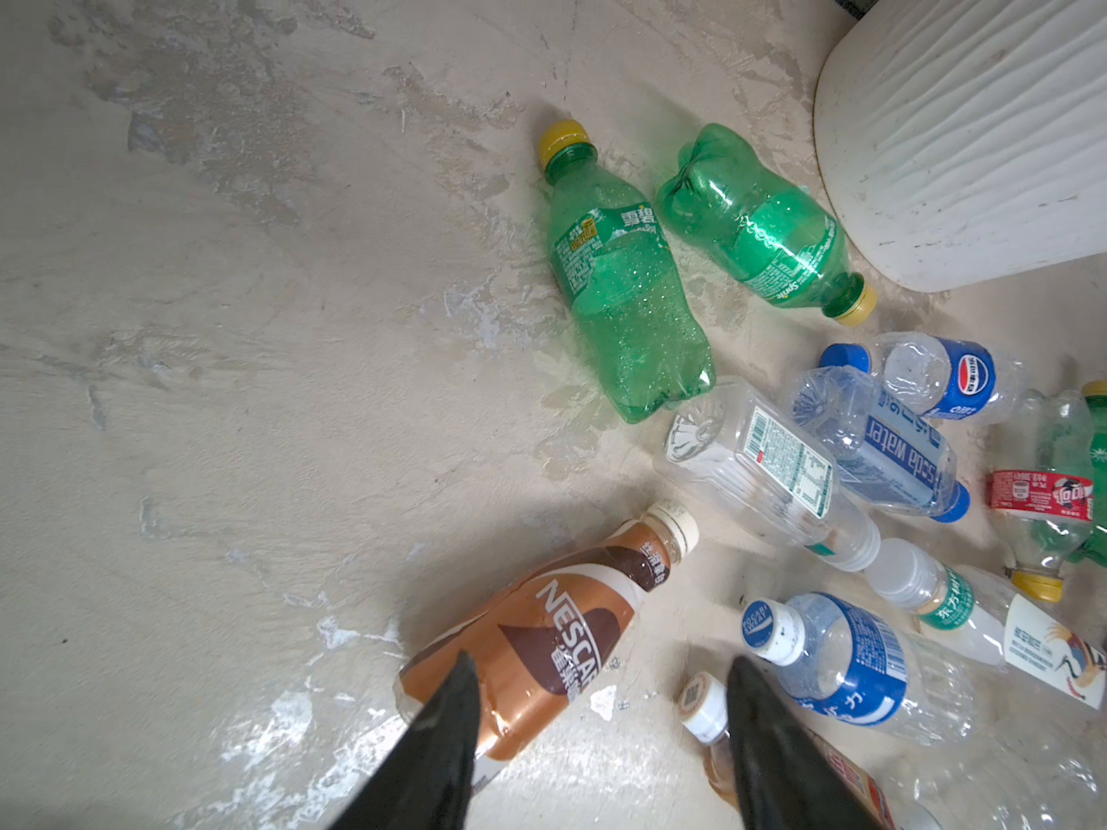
Left/right direction to push the red label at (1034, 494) to the brown bottle at (541, 638): left.
The green bottle at (611, 256) sits, compared with the red label, to the left in the photo.
In distance from the camera, the red label compared with the brown bottle at (541, 638) is farther.
